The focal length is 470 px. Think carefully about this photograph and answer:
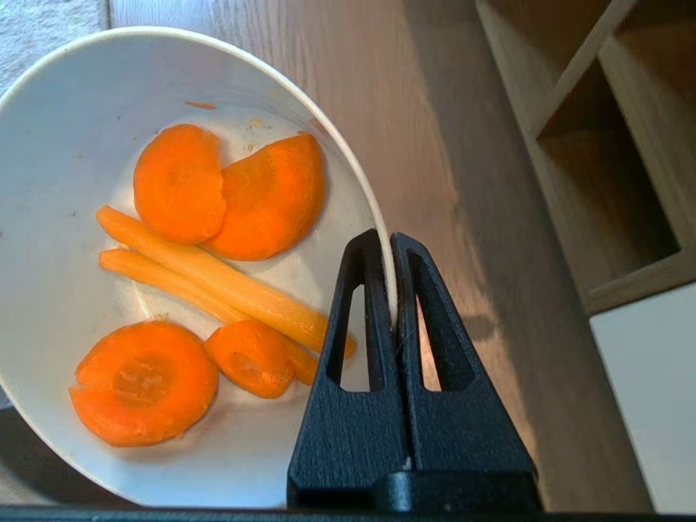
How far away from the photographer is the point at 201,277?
149 millimetres

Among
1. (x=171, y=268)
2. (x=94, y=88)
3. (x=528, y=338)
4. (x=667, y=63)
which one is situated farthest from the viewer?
(x=528, y=338)

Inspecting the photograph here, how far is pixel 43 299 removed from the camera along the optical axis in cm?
14.5

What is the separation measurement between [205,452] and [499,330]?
1.528 ft

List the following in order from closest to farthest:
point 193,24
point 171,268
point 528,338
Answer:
point 171,268 < point 528,338 < point 193,24

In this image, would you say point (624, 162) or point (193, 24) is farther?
point (193, 24)

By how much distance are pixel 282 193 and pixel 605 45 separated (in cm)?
32.5

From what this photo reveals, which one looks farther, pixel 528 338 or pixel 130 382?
pixel 528 338

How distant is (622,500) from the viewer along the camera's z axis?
49.5cm

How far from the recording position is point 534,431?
51.6 cm

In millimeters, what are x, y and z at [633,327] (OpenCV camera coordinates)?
(230, 53, 372)

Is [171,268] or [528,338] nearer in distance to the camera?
[171,268]

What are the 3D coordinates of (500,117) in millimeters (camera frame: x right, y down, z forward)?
(210, -197, 640)

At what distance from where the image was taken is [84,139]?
14.0cm

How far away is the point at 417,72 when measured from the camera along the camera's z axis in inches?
26.06

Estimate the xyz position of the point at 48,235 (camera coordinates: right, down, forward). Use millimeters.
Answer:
(-95, -8, 147)

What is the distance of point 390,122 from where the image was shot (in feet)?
2.081

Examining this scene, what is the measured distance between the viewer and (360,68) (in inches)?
26.00

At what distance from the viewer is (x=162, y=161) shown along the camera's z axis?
0.144 m

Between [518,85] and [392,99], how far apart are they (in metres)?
0.199

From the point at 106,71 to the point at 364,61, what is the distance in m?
0.600

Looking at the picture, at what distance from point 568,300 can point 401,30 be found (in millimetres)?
448

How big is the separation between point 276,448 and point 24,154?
4.42 inches
